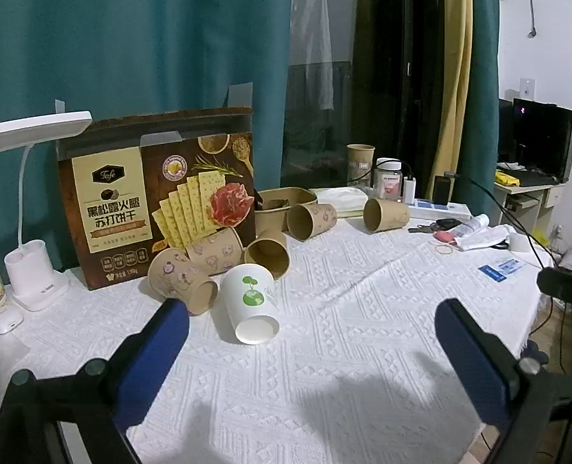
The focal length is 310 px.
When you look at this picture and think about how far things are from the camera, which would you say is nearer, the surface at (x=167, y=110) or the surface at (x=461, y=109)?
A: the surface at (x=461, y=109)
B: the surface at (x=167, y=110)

B

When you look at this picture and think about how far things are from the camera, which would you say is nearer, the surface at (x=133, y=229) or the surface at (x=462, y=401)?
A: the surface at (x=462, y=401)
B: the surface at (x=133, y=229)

A

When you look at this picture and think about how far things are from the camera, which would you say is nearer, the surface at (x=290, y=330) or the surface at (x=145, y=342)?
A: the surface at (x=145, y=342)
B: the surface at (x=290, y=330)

A

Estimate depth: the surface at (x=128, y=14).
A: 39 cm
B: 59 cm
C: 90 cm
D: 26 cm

A

